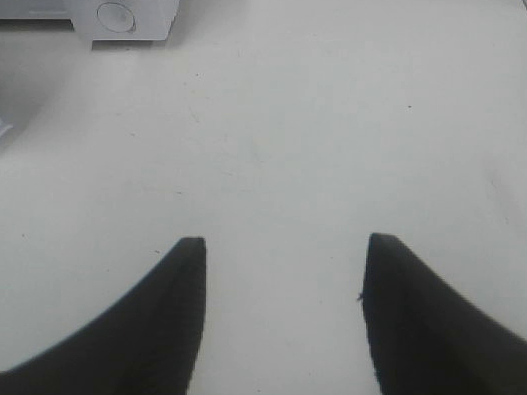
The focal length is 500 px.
To grab the round button near (115, 16), should the gripper move toward the left or right side of the image? Answer: left
Does the round button near (115, 16) appear somewhere other than left of the photo's centre? Answer: no
